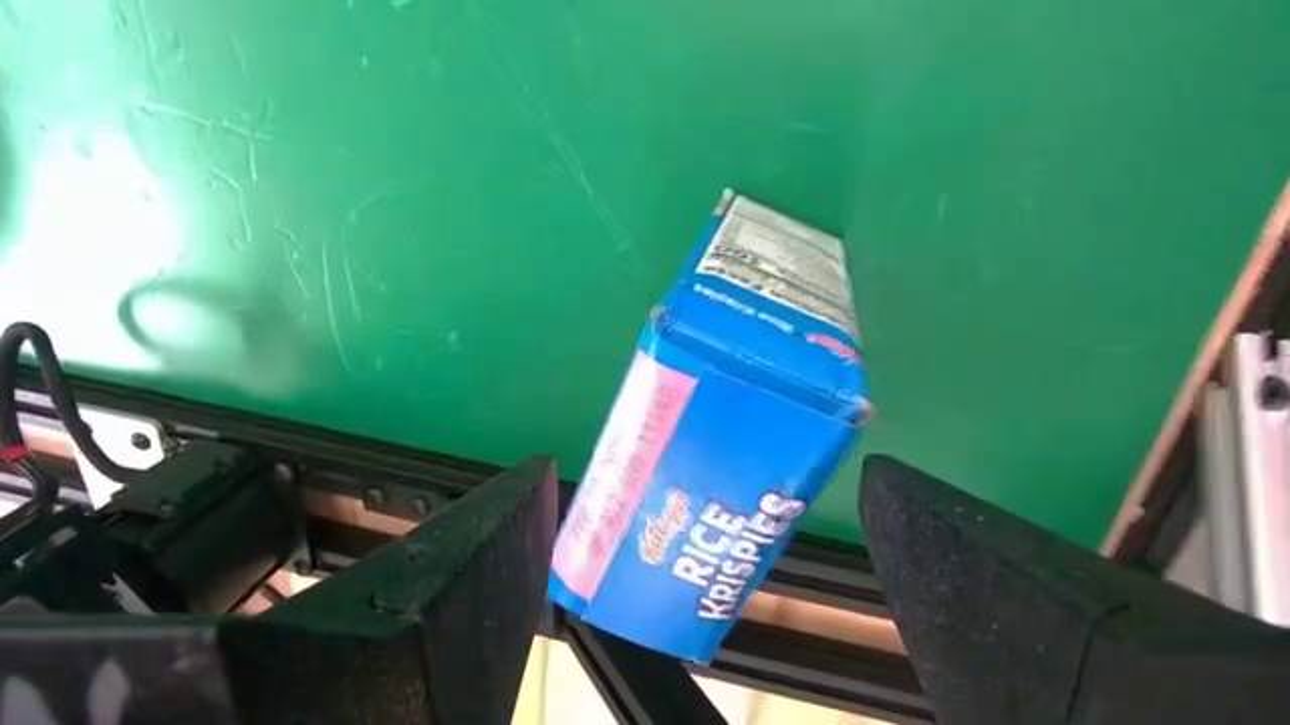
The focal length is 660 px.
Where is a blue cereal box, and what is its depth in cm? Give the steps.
Pixel: (736, 415)
Endpoints: (621, 390), (827, 481)
Apparent span = sqrt((827 - 621)^2 + (481 - 390)^2) = 225 px
True span ≈ 3.6 cm
Depth = focal length * true span / apparent span = 660 * 3.6 / 225 = 10.6 cm
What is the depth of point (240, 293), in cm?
26.0
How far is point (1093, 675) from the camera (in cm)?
5.7
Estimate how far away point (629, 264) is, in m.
0.225
